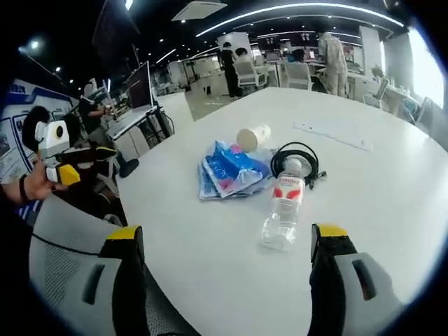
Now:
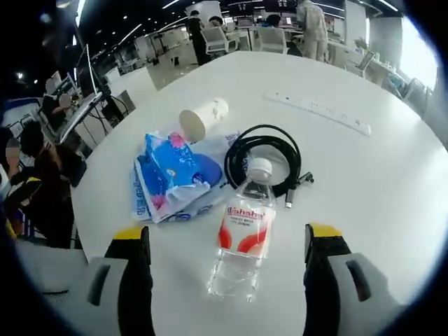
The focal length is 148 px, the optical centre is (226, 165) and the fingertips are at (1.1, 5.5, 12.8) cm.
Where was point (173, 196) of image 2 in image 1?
[241, 177]
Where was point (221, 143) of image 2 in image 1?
[267, 153]
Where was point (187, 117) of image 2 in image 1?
[244, 134]
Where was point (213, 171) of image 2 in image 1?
[264, 168]
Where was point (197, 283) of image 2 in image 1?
[251, 237]
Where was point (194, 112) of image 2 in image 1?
[251, 131]
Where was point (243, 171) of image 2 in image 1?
[283, 168]
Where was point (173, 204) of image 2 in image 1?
[239, 184]
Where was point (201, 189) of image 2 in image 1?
[257, 176]
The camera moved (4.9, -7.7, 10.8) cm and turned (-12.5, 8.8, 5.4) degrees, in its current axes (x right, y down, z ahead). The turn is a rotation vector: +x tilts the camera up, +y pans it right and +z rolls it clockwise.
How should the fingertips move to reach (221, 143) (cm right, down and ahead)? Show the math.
Match in image 1: (267, 153)
Lens distortion: small
Corrected for the turn = (267, 153) rotated by (12.5, -8.8, -5.4) degrees = (242, 117)
Shift in y = 117 - 143 = -26 px
Pixels from centre = 117 - 165 = -48 px
Depth = (focal length * move down - pixels from centre * move ahead) / shift = (148 * (-7.7) - (-48) * 10.8) / (-26) = (-1139.6 - (-518.4)) / (-26) = -621.2 / (-26) = 23.9 cm
Right of the camera = (x - centre x) * depth / focal length = (221 - 226) * 23.9 / 148 = -0.8 cm
Down from the camera = (y - centre y) * depth / focal length = (143 - 165) * 23.9 / 148 = -3.6 cm
Offset = (right, down, depth) - fingertips = (-0.8, -3.6, 23.9) - (1.1, 5.5, 12.8) = (-1.9, -9.1, 11.1) cm
Would the fingertips close on that exact spot? no
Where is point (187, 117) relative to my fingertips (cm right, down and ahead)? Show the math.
Match in image 1: (244, 134)
Lens distortion: too large to triangulate
Depth by eye ~ 24.5 cm
Right of the camera ~ -6.9 cm
Down from the camera ~ -8.4 cm
Offset = (right, down, depth) - fingertips = (-6.9, -8.4, 24.5) - (1.1, 5.5, 12.8) = (-8.0, -13.9, 11.7) cm
Would the fingertips close on that exact spot? no
